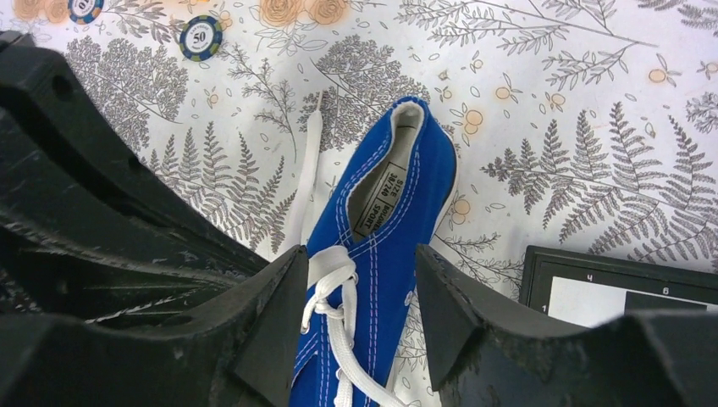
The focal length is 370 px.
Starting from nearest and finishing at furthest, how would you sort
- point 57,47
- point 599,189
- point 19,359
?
1. point 19,359
2. point 599,189
3. point 57,47

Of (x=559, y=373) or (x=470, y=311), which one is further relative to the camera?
(x=470, y=311)

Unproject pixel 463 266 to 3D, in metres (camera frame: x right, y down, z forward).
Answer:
(0.064, 0.038, 0.233)

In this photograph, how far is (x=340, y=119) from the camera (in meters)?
0.266

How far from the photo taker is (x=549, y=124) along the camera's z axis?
0.757 ft

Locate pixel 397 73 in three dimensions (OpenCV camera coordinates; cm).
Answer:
(2.5, -9.5, 25.9)

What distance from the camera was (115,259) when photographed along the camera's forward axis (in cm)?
11.0

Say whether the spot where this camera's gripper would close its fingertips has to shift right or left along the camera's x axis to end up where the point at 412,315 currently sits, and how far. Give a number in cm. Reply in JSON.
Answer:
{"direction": "right", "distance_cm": 3.4}

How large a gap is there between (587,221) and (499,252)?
5.4 centimetres

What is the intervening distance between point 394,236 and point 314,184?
9.7cm

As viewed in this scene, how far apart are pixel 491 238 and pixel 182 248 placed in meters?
0.177

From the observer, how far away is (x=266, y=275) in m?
0.108

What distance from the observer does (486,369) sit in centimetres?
6.6

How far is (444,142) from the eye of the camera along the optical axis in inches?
7.91

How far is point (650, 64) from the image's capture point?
0.220m

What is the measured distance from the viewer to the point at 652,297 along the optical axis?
0.619 feet

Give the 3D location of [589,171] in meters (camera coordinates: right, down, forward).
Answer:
(0.139, -0.022, 0.222)

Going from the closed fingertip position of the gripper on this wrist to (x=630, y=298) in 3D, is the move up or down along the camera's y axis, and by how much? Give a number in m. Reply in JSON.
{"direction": "down", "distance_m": 0.029}

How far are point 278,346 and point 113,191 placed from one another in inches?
2.91

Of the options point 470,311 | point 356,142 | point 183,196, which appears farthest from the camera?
point 183,196

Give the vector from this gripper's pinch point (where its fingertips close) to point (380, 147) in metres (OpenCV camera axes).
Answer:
(0.010, -0.050, 0.043)

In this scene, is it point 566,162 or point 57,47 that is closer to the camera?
point 566,162

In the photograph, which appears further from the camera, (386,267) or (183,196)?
(183,196)

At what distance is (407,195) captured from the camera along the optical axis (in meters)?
0.185

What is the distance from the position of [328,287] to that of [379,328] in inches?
1.45

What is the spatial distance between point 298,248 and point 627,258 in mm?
194

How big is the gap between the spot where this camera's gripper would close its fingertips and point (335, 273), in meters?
0.030
